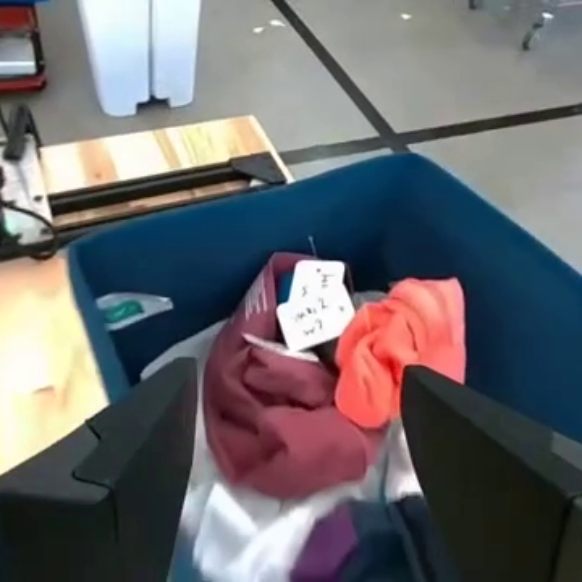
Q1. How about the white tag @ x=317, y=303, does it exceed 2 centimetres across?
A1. yes

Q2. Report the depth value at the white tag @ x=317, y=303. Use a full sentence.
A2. The distance from the camera to the white tag @ x=317, y=303 is 34.2 centimetres.

